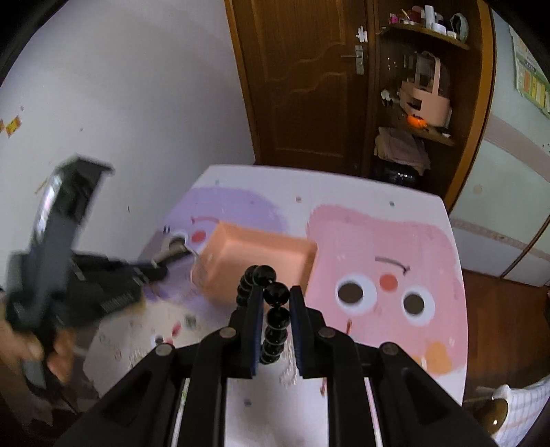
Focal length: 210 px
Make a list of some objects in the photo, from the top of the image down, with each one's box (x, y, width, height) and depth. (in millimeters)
1. wooden corner shelf: [386, 105, 69, 41], 657 mm
2. orange plastic tray: [194, 222, 123, 81], 384 mm

